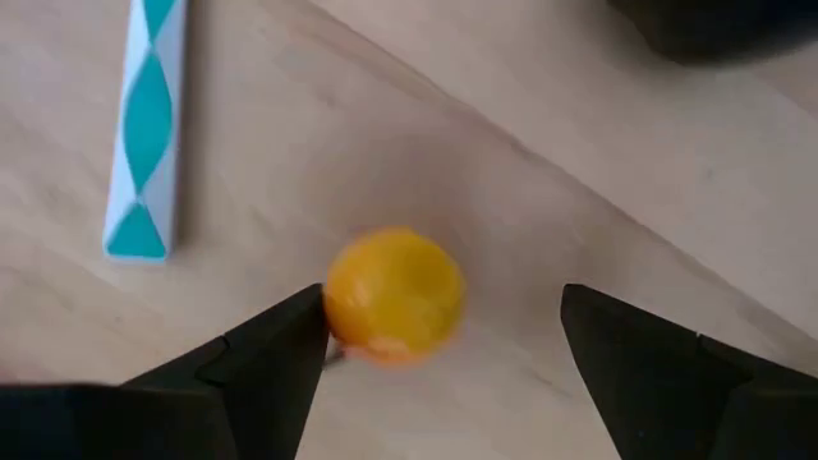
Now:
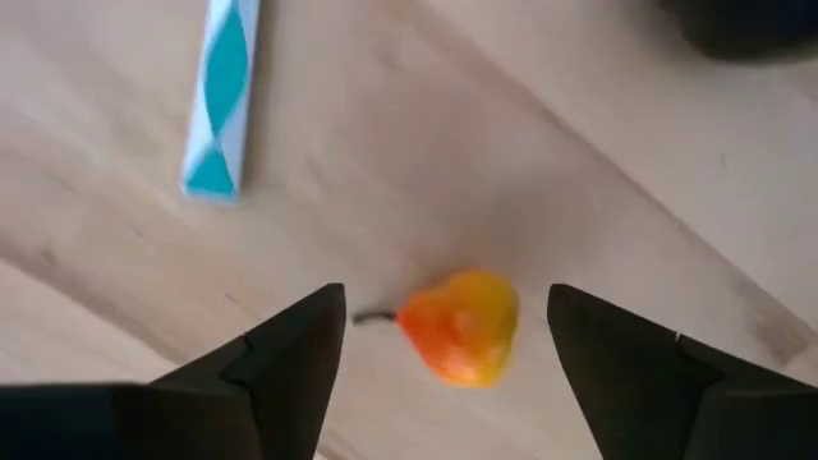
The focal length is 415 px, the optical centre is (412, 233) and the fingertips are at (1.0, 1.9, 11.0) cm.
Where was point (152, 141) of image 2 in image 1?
[77, 204]
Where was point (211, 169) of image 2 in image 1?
[136, 228]
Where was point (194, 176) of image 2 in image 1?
[117, 237]
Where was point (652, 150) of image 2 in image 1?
[630, 170]
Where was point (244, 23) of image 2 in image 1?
[164, 63]
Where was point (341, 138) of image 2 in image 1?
[288, 187]
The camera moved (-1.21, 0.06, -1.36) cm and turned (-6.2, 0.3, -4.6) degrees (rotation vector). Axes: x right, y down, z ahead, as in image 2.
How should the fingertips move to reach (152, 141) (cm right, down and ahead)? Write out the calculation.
Match in image 1: (77, 204)
Lens distortion: small
With the camera's turn undone = (77, 204) rotated by (6.2, -0.3, 4.6) degrees = (73, 131)
Disparity in x = 73 - 152 = -79 px
Pixels from centre = 73 - 412 = -339 px
Depth = (focal length · move right - pixels from centre · move ahead) / disparity = (415 · (-1.21) - (-339) · (-1.36)) / (-79) = (-502.15 - 461.04) / (-79) = -963.19 / (-79) = 12.2 cm
Right of the camera = (x - centre x) · depth / focal length = (152 - 412) · 12.2 / 415 = -7.6 cm
Down from the camera = (y - centre y) · depth / focal length = (141 - 233) · 12.2 / 415 = -2.7 cm
Offset = (right, down, depth) - fingertips = (-7.6, -2.7, 12.2) - (1.0, 1.9, 11.0) = (-8.6, -4.6, 1.2) cm
Would closing now pinch that exact spot? no
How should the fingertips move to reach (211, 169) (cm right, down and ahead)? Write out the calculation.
Match in image 1: (136, 228)
Lens distortion: small
With the camera's turn undone = (136, 228) rotated by (6.2, -0.3, 4.6) degrees = (133, 160)
Disparity in x = 133 - 211 = -78 px
Pixels from centre = 133 - 412 = -279 px
Depth = (focal length · move right - pixels from centre · move ahead) / disparity = (415 · (-1.21) - (-279) · (-1.36)) / (-78) = (-502.15 - 379.44) / (-78) = -881.59 / (-78) = 11.3 cm
Right of the camera = (x - centre x) · depth / focal length = (211 - 412) · 11.3 / 415 = -5.5 cm
Down from the camera = (y - centre y) · depth / focal length = (169 - 233) · 11.3 / 415 = -1.7 cm
Offset = (right, down, depth) - fingertips = (-5.5, -1.7, 11.3) - (1.0, 1.9, 11.0) = (-6.5, -3.6, 0.3) cm
Would closing now pinch that exact spot? no
